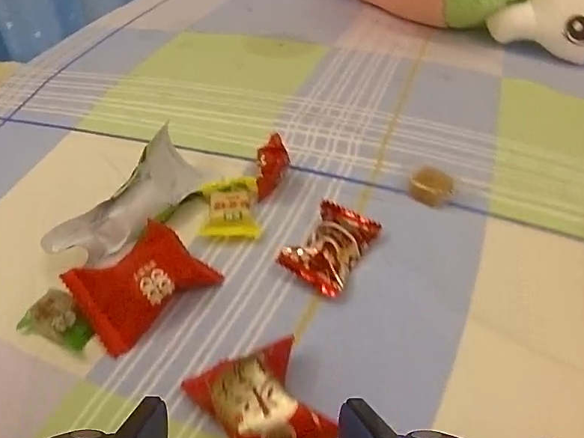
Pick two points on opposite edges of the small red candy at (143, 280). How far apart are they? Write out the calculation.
Actual size ≈ 5.8 cm
Endpoints: (87, 317), (188, 251)
Apparent size = √((188 - 87)² + (317 - 251)²) = 121 px
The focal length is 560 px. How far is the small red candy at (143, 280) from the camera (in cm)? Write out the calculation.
Distance from the camera = focal length · actual size / apparent size = 560 · 5.8 / 121 = 26.8 cm
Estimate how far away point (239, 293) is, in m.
0.273
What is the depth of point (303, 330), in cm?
25.4
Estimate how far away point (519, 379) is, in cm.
22.3
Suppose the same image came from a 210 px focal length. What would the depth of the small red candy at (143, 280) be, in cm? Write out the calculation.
Distance from the camera = focal length · actual size / apparent size = 210 · 5.8 / 121 = 10.1 cm
